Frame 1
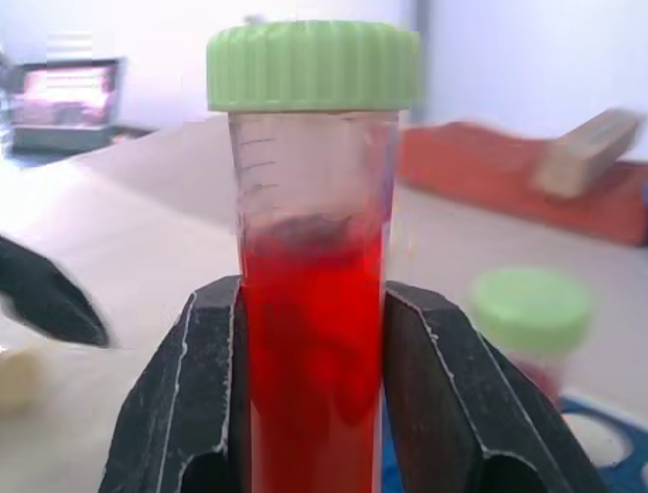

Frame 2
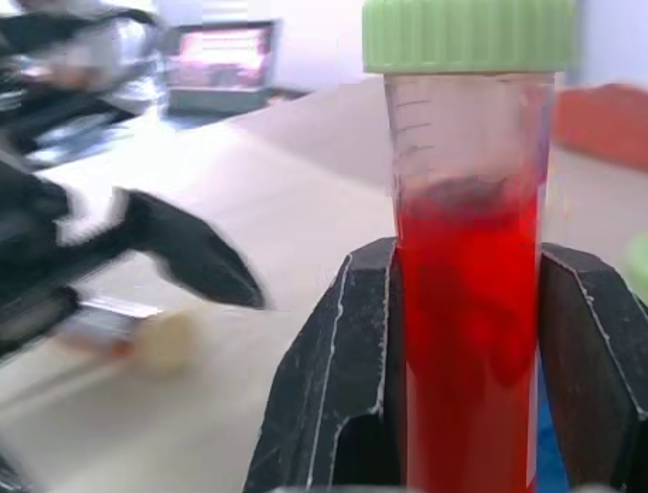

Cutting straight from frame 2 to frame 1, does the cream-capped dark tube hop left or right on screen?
left
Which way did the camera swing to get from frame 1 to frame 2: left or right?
left
